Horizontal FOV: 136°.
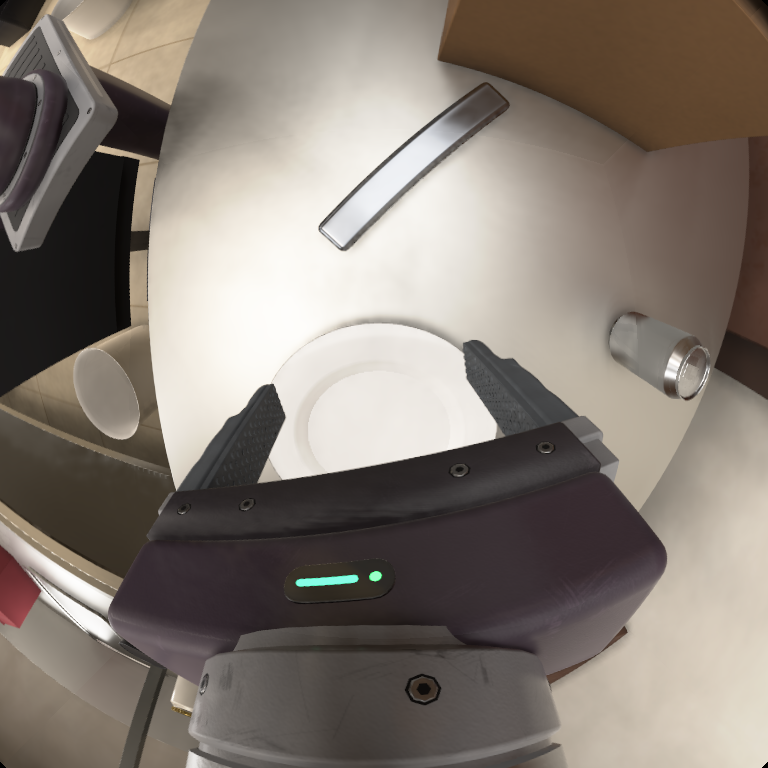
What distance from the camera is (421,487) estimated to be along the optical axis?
2.57 inches

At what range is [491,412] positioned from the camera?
14.4cm

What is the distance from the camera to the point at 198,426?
0.352 meters

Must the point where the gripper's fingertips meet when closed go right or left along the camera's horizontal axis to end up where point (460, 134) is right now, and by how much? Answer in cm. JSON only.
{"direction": "right", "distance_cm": 7.4}

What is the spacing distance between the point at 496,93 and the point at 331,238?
0.210m

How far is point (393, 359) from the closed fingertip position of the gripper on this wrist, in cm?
12.6

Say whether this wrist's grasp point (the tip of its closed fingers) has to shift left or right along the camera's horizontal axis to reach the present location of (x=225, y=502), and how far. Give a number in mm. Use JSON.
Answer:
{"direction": "left", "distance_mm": 32}

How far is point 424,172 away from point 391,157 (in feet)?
0.102

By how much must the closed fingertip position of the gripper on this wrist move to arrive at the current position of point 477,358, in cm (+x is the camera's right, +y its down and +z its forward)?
(5.3, -1.1, -3.3)

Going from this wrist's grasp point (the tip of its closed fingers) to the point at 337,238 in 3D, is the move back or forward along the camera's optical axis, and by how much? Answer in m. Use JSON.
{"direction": "forward", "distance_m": 0.071}

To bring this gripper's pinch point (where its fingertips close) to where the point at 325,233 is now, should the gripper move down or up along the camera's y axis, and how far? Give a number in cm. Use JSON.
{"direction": "up", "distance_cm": 12.8}

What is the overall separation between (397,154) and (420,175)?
1.07 inches

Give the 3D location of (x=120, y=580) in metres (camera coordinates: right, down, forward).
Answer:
(-0.672, 0.501, 0.523)

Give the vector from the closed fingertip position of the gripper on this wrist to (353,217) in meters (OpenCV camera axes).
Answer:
(-0.018, -0.140, 0.064)

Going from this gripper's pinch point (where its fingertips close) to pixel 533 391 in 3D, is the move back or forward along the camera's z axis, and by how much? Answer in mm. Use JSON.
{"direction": "back", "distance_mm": 75}

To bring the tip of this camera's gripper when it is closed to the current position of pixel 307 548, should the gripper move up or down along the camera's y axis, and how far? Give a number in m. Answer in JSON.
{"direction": "down", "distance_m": 0.032}

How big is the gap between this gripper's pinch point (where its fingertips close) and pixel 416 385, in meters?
0.148

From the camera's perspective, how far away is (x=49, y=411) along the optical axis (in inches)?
51.41

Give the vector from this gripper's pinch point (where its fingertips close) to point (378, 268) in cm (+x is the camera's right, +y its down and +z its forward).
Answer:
(0.3, -10.5, 10.0)

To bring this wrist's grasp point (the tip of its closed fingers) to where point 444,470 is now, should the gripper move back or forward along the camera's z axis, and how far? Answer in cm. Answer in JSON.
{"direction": "back", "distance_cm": 11.7}
